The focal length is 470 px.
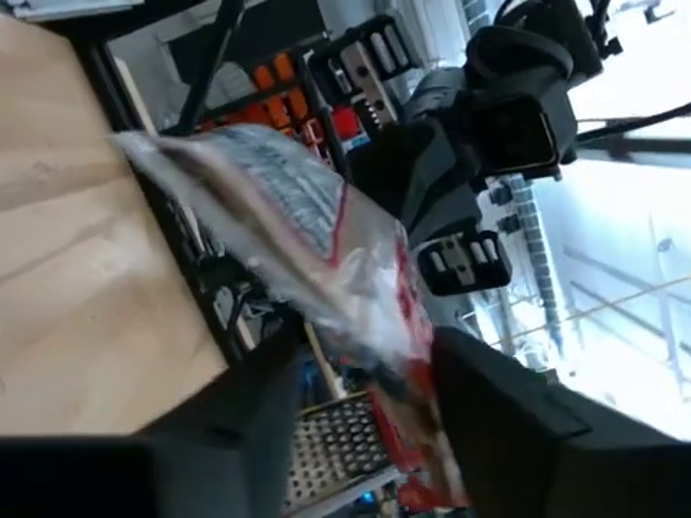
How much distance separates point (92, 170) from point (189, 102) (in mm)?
166

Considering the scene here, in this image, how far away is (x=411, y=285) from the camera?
0.395ft

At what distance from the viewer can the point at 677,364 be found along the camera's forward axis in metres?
4.305

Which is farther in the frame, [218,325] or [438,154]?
[218,325]

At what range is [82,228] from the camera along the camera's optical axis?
441 mm

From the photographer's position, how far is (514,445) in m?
0.070

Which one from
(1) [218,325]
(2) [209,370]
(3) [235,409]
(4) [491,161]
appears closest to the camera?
(3) [235,409]

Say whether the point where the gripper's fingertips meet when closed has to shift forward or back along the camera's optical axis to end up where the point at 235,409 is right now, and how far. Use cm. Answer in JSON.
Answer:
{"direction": "back", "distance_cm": 4.5}

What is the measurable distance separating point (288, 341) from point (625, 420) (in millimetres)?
57

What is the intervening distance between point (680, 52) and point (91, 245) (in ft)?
13.802

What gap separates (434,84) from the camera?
337 mm

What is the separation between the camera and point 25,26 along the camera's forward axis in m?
0.469

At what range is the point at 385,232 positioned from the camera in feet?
0.411

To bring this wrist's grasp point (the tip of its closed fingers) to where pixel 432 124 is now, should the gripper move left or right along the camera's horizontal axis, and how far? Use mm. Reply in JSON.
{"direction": "right", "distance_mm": 42}

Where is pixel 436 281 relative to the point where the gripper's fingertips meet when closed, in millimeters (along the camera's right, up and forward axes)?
(58, 4, 217)

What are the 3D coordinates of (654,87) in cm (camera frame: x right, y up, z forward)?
(232.4, 129.8, 362.8)

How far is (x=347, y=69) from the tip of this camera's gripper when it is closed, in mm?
195

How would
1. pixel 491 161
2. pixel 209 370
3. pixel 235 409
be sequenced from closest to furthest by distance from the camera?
pixel 235 409 → pixel 491 161 → pixel 209 370

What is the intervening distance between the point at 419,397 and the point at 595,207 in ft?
16.552

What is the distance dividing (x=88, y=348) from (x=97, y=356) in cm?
1.2

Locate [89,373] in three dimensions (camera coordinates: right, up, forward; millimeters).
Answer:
(-211, -95, 371)

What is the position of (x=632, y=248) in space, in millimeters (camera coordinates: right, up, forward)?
(2585, 97, 4328)

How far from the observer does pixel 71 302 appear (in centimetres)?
38.1

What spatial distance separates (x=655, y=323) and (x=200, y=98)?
4.908m

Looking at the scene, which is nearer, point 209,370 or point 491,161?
point 491,161

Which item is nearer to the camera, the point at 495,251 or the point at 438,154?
the point at 438,154

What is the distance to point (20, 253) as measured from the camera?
0.340 metres
